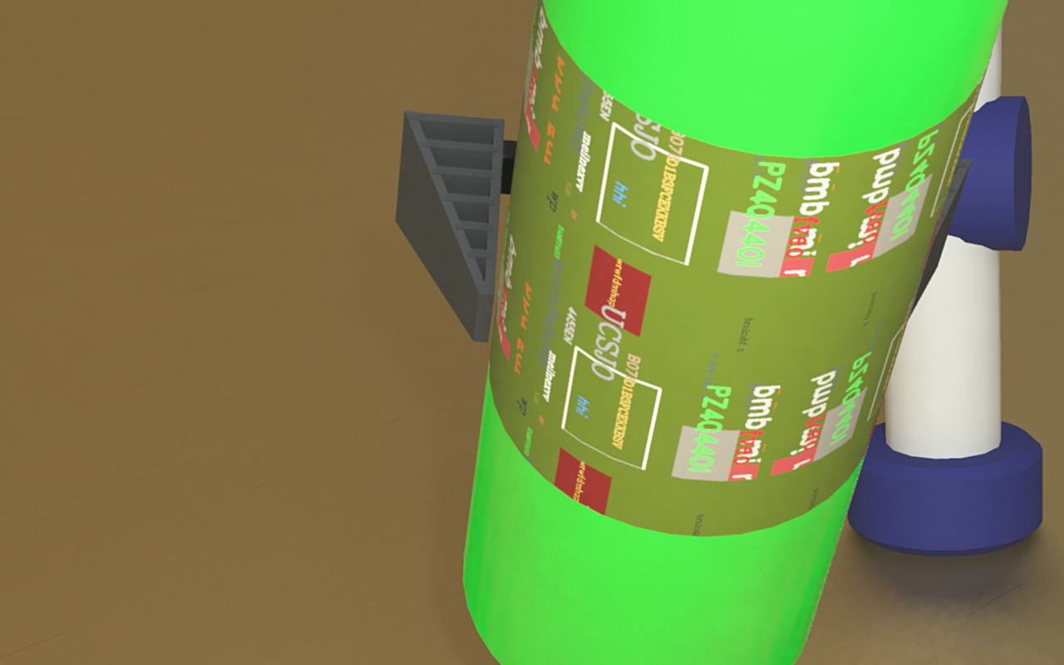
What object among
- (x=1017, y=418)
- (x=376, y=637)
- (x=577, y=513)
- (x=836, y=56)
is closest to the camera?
(x=836, y=56)

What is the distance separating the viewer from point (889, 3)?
435 millimetres

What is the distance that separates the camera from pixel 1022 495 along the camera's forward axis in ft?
3.142

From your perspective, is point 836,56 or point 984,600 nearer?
point 836,56

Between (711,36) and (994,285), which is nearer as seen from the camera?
(711,36)

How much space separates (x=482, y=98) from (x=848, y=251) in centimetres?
149.9

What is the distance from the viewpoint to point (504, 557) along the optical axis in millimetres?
587

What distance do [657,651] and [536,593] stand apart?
3.1 centimetres

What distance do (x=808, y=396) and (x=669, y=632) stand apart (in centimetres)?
8.3

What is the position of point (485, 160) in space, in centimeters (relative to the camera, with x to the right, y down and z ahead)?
(-1.1, -4.0, 59.7)

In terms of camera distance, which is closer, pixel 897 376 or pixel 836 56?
pixel 836 56

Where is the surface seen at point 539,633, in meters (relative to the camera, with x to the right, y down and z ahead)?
(0.002, 0.070, 0.591)

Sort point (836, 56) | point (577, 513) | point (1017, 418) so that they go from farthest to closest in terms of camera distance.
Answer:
1. point (1017, 418)
2. point (577, 513)
3. point (836, 56)

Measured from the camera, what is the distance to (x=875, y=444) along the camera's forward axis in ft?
3.220

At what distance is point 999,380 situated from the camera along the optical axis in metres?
0.969

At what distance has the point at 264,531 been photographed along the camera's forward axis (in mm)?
1029

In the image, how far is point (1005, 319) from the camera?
1.273 m

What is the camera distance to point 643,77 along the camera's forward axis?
18.02 inches

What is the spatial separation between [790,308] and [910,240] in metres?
0.028

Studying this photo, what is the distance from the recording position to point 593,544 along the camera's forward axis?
55.7 cm

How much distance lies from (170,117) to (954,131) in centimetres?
153.5

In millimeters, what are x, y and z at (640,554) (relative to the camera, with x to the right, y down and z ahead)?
(24, 48, 554)

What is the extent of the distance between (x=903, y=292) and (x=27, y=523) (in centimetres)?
61.8
